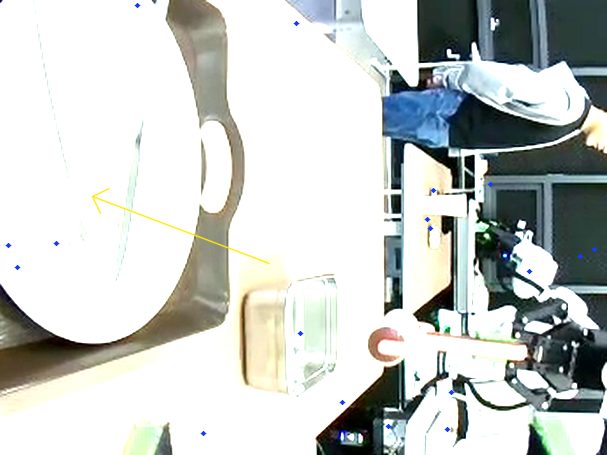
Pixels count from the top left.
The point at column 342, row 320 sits 101.6cm from the camera.
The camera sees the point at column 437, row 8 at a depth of 497.7cm.
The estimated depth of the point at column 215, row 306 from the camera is 56.7cm.
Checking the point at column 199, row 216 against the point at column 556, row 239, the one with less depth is the point at column 199, row 216.
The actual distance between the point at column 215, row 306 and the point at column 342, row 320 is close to 47.7cm.
